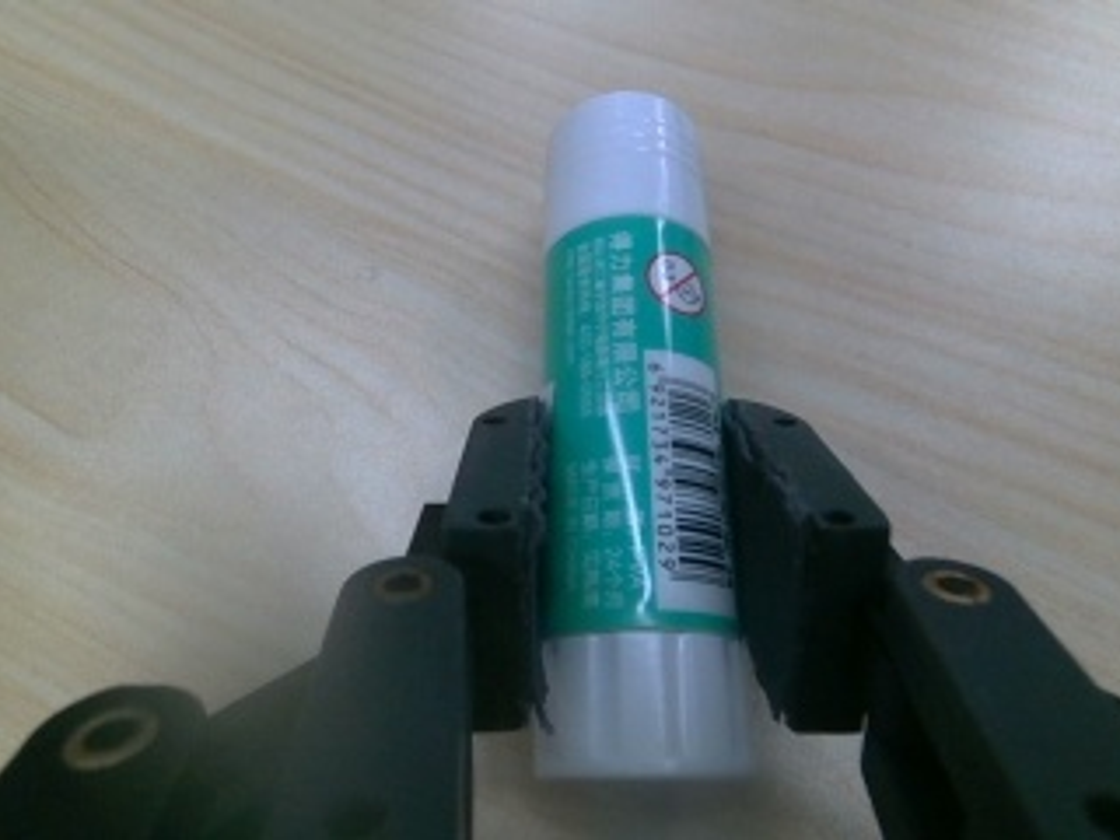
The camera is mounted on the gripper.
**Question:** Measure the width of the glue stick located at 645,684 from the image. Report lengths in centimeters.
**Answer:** 2.0 cm.

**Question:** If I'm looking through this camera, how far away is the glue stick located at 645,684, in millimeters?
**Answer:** 79 mm.

